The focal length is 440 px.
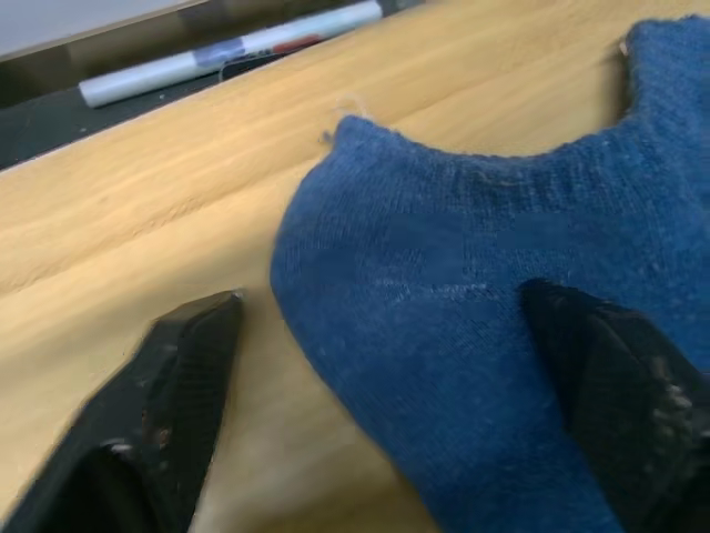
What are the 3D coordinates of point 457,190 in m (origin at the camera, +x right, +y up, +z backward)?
(0.027, 0.019, -0.115)

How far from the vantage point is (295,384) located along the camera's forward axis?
9.8cm

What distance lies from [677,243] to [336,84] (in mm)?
103

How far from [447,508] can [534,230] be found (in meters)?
0.068

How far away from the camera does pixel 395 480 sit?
0.300ft

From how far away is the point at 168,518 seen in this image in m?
0.067

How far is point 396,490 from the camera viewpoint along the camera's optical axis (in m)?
0.091

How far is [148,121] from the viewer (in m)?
0.130

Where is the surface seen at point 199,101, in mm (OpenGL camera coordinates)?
(-48, 50, -133)

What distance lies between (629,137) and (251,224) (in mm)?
104

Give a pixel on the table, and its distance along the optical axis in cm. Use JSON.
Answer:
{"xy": [134, 210], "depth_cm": 11.8}

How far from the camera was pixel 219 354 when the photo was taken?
8.2 centimetres

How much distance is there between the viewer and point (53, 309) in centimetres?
10.7

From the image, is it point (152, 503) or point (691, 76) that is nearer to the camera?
point (152, 503)

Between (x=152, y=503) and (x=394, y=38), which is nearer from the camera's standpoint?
(x=152, y=503)

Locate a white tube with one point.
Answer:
(232, 50)

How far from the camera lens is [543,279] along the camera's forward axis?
9.5cm

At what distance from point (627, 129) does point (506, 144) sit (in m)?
0.032

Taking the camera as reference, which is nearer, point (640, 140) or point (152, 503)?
point (152, 503)
